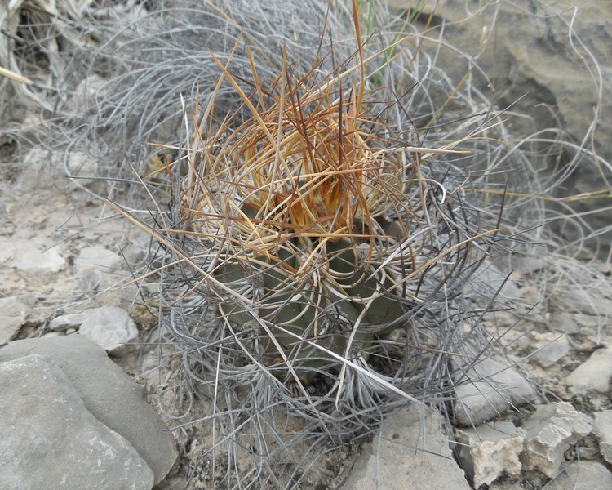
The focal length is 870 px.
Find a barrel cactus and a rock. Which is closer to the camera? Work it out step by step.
Barrel cactus: pixel (313, 228), depth ≈ 45.4 cm
Rock: pixel (100, 326), depth ≈ 53.2 cm
Compare the depths: 45.4 < 53.2
Closer to the camera: barrel cactus
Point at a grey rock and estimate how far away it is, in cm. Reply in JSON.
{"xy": [408, 455], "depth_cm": 46.8}
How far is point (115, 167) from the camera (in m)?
0.65
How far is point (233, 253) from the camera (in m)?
0.45
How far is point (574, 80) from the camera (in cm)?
67.6
